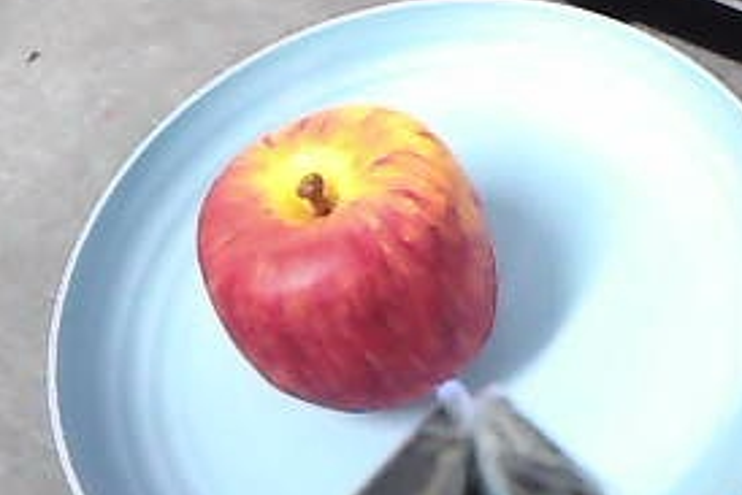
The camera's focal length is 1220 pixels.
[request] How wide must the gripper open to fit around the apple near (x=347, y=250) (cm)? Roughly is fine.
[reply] 7 cm
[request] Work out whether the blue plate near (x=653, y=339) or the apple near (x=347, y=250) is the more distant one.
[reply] The blue plate
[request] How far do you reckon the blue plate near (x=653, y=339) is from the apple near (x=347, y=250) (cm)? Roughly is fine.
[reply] 10 cm
